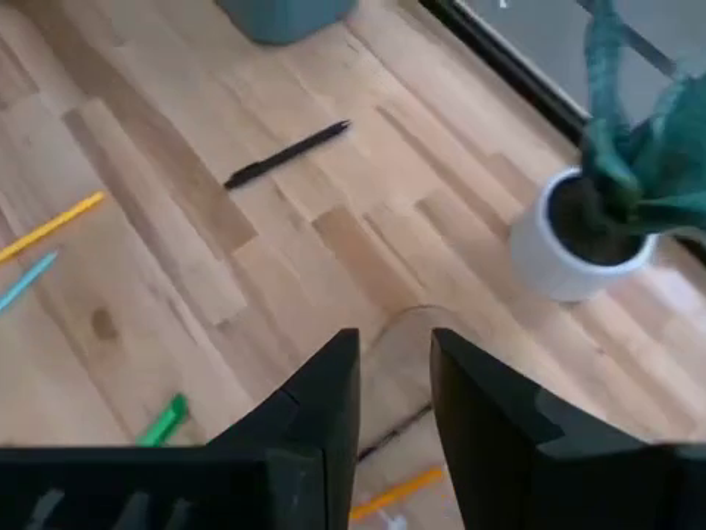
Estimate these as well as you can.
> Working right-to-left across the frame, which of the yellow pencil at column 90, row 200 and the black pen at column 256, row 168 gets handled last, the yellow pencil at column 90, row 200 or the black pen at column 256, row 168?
The yellow pencil.
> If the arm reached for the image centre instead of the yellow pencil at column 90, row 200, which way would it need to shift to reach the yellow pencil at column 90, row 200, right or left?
Left.
